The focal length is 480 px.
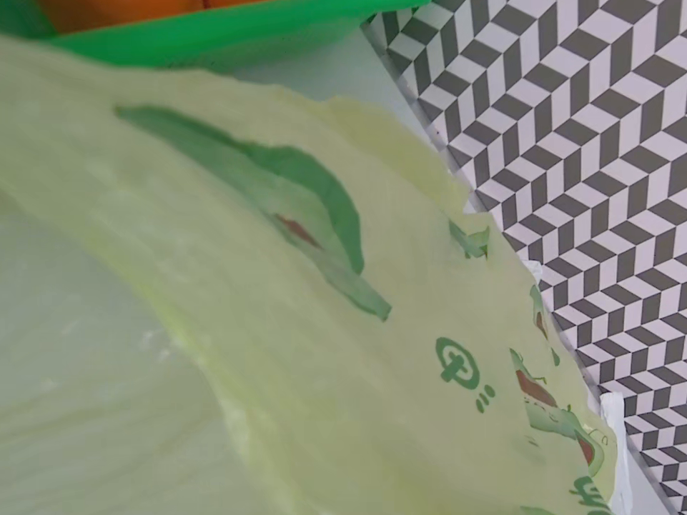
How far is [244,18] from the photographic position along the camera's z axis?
291 millimetres

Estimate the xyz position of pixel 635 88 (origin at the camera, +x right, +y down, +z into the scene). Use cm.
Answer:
(23.2, -12.6, 35.3)

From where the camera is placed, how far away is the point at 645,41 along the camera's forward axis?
0.34 m

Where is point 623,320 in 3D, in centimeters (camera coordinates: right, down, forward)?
(30.1, 6.2, 45.8)

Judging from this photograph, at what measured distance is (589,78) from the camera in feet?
1.23

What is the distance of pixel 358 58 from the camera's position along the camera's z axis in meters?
0.49

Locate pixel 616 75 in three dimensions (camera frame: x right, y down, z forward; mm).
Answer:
(218, -136, 360)

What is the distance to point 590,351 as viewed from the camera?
1.662 feet

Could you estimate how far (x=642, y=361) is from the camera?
467mm

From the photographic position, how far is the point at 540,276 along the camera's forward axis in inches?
19.69

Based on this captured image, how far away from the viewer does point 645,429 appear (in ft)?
1.66

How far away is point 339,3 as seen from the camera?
0.34m

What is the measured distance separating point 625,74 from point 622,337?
0.852 feet
